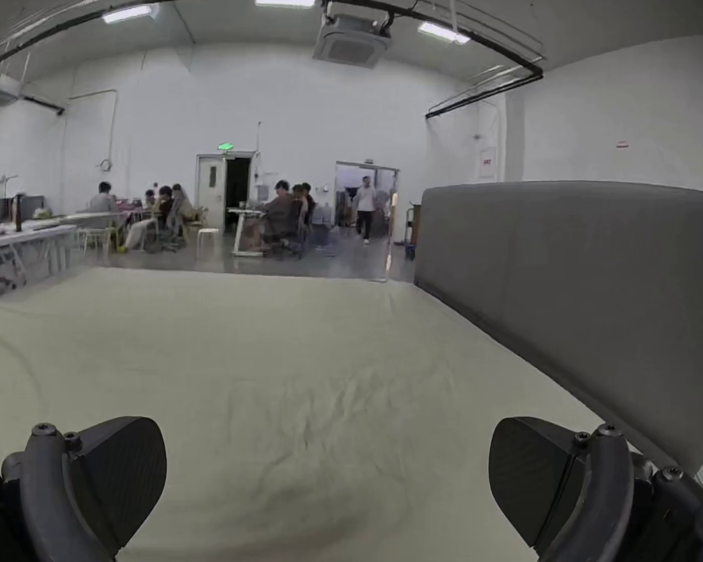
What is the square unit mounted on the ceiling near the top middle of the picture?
An air conditioning unit

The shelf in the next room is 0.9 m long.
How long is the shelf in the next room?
0.9 m

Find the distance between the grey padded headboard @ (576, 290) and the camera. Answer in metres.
0.57m

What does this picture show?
Two dark gripper fingers face a pale, slightly wrinkled sheet-covered surface with a grey panel on its right, in a white-walled room where people sit at tables in the background.

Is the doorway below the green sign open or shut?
The doorway below the green sign is open.

